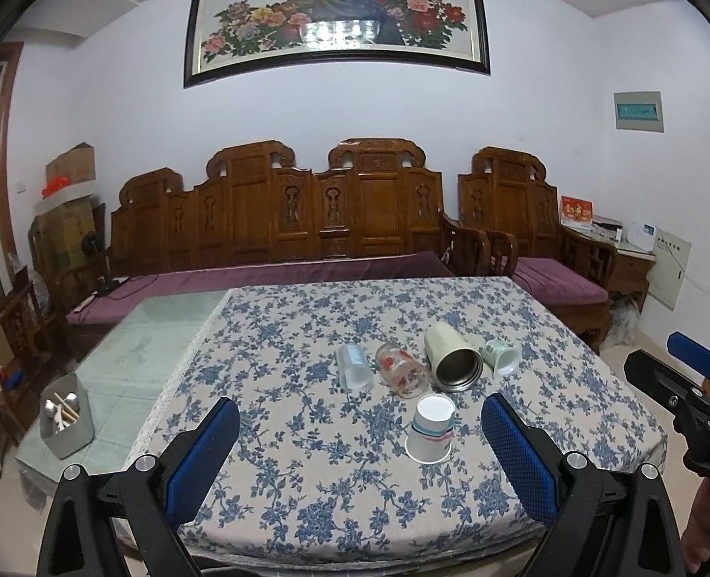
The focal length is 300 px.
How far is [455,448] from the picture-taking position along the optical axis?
384 mm

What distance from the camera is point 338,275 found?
137.0 cm

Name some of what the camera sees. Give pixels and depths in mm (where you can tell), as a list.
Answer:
- flowered tablecloth (313, 471): 360 mm
- grey rectangular caddy (65, 417)
- greenish glass tabletop (131, 343)

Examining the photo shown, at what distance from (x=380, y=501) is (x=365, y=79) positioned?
1.796 m

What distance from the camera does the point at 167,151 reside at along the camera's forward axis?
1.458 metres

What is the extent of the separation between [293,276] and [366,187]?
2.029ft

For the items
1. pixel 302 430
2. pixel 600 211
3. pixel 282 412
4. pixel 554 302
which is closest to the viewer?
pixel 302 430

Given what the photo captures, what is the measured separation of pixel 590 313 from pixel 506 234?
617 millimetres

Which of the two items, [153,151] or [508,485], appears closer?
[508,485]

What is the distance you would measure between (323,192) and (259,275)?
0.554 meters

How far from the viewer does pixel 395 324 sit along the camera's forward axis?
726 millimetres

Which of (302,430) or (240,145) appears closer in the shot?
(302,430)

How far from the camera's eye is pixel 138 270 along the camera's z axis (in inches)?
62.22

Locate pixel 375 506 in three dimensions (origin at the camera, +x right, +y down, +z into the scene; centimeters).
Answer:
(2.5, 27.0, 30.5)

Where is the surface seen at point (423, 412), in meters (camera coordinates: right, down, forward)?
(0.088, 0.158, 0.356)

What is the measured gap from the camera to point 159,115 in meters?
1.366

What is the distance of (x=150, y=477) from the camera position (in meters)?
0.056

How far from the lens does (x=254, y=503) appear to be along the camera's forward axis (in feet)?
0.999
